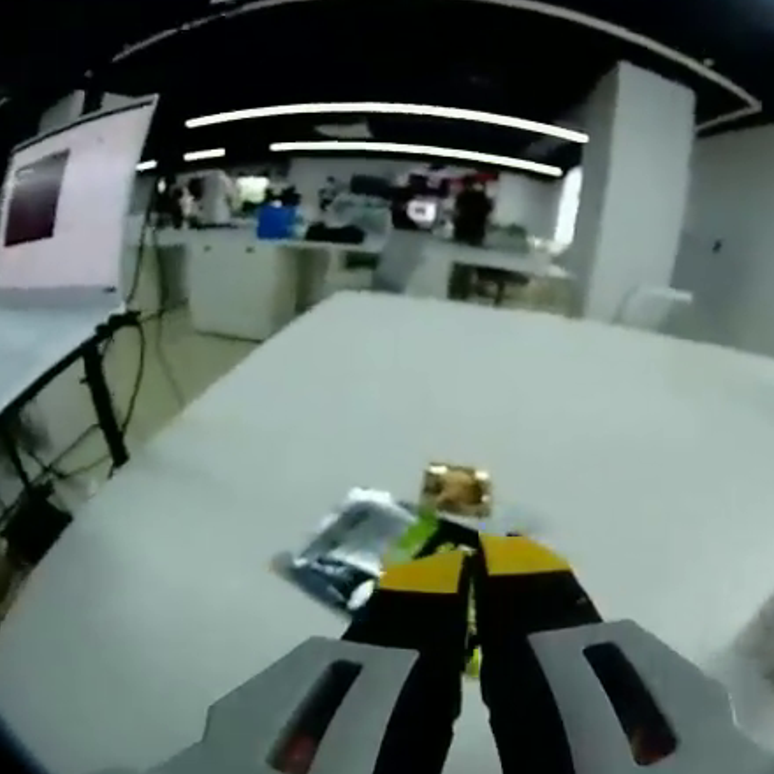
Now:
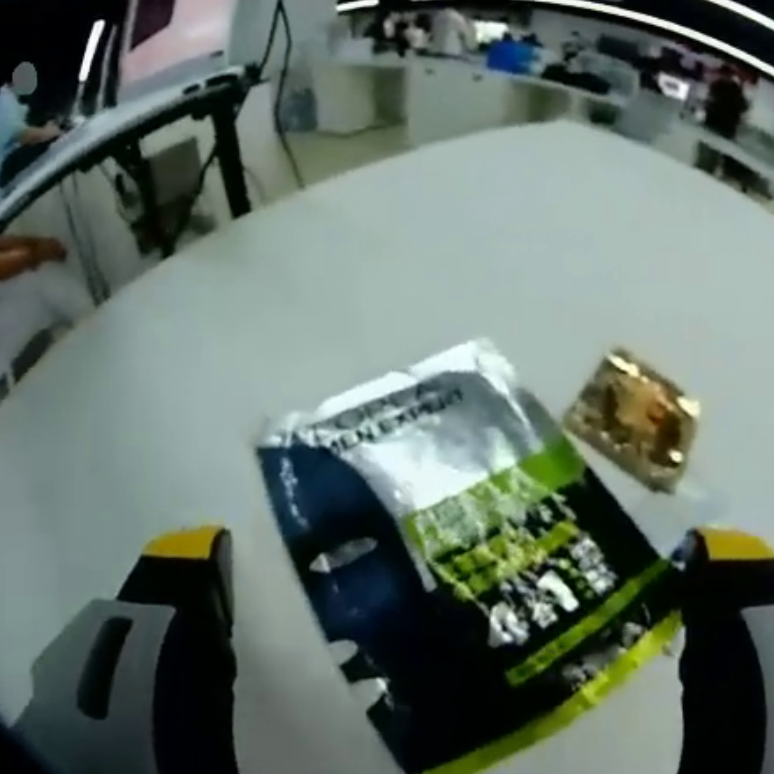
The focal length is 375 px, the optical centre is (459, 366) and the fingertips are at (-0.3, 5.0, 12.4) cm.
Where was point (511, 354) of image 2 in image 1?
[380, 485]
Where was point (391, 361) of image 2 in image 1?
[320, 509]
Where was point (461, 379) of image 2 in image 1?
[363, 504]
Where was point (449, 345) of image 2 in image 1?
[345, 491]
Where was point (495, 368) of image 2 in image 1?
[378, 495]
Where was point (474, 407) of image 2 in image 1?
[377, 516]
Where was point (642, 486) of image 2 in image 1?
[474, 518]
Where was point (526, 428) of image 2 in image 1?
[406, 515]
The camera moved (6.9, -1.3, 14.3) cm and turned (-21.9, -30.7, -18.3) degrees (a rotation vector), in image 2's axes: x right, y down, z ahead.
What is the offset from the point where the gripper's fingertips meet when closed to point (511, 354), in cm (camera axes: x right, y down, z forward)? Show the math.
Same point in image 1: (380, 485)
Lens distortion: too large to triangulate
Depth ≈ 18.9 cm
Right of the camera = (x - centre x) * depth / focal length = (511 - 459) * 18.9 / 375 = 2.6 cm
Down from the camera = (y - centre y) * depth / focal length = (354 - 366) * 18.9 / 375 = -0.6 cm
From the fingertips = (right, down, depth) - fingertips = (2.6, -0.6, 18.9) - (-0.3, 5.0, 12.4) = (2.9, -5.6, 6.5) cm
Is that point where the fingertips would close? no
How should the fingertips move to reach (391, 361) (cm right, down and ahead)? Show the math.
Same point in image 1: (320, 509)
Lens distortion: too large to triangulate
Depth ≈ 17.9 cm
Right of the camera = (x - centre x) * depth / focal length = (391 - 459) * 17.9 / 375 = -3.2 cm
Down from the camera = (y - centre y) * depth / focal length = (361 - 366) * 17.9 / 375 = -0.2 cm
From the fingertips = (right, down, depth) - fingertips = (-3.2, -0.2, 17.9) - (-0.3, 5.0, 12.4) = (-2.9, -5.2, 5.5) cm
Is that point where the fingertips would close? no
